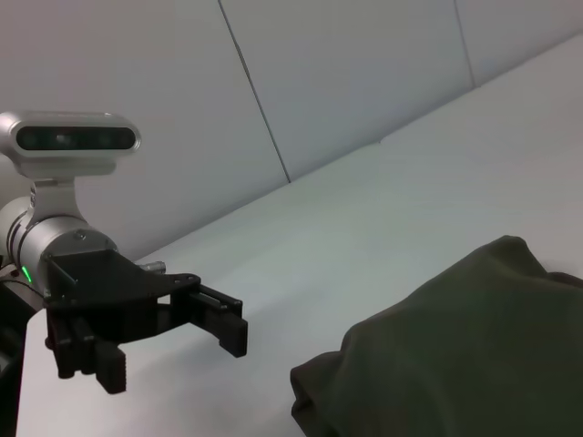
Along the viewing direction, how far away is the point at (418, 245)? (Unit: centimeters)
55.1
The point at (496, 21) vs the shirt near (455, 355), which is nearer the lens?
shirt near (455, 355)
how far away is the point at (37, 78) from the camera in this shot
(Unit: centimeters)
73.9
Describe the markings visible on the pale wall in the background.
Thin, straight dark seam lines
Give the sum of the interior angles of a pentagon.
540 degrees
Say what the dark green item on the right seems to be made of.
Soft fabric
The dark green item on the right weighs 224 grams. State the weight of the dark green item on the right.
224 grams
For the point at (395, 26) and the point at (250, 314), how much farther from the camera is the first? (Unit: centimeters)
38.4
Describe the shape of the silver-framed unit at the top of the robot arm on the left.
It is a wide, flat bar with rounded ends.
